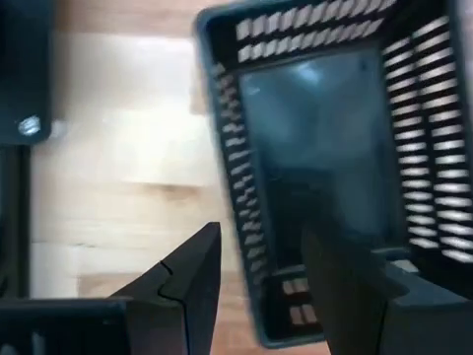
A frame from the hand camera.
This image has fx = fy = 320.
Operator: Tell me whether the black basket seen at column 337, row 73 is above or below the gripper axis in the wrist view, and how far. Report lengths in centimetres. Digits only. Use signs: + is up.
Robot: 5.1
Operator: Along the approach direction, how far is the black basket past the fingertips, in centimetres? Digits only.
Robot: 10.2
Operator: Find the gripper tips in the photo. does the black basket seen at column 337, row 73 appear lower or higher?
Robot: higher
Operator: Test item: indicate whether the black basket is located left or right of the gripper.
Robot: right
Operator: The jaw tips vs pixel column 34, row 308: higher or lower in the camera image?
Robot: higher
